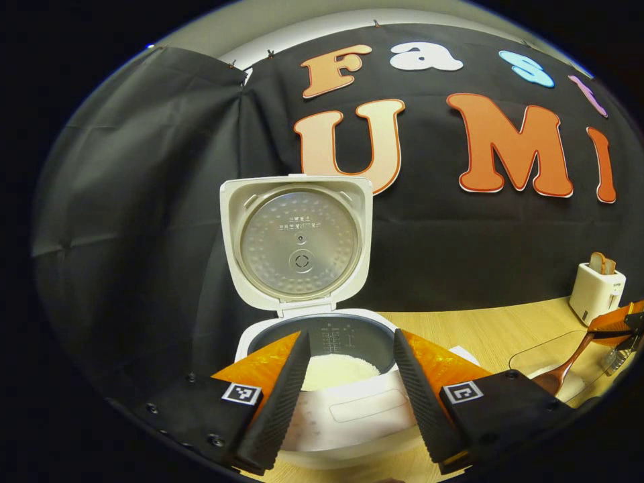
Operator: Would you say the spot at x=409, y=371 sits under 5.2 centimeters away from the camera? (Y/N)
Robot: N
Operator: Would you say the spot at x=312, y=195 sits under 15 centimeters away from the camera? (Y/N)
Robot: N
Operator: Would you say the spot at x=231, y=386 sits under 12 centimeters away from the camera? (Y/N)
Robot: Y
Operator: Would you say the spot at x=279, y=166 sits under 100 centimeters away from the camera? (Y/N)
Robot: Y
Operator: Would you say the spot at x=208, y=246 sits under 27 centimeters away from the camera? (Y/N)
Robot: N
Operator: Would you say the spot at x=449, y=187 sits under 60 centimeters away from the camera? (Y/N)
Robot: Y
